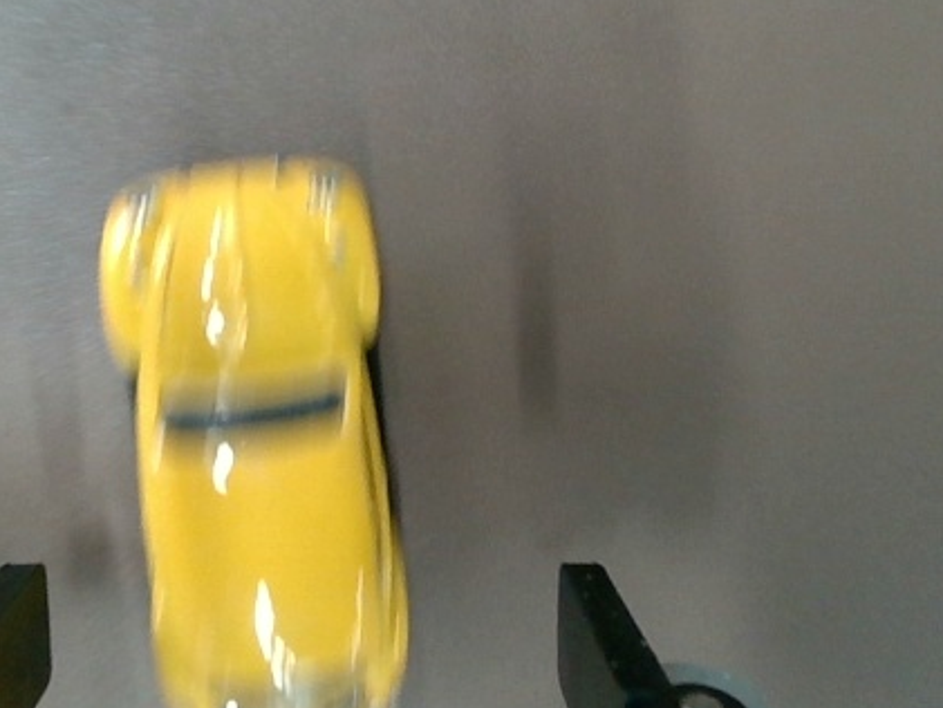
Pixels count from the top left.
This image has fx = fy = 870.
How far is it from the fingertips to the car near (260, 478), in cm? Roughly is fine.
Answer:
Close to 4 cm.
